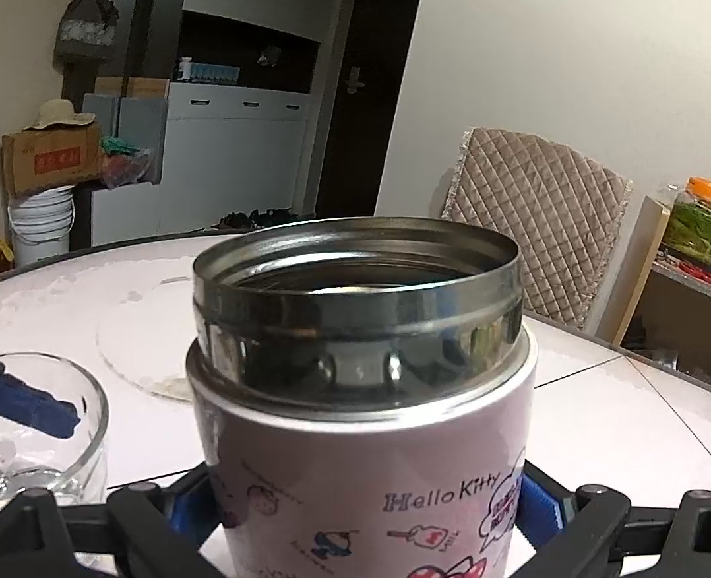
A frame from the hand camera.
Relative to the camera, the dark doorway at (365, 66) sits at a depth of two hundred ninety-two centimetres.
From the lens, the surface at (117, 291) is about forty-two centimetres away.
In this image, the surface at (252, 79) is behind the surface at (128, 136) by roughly fifty-nine centimetres.
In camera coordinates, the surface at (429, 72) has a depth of one hundred thirty centimetres.
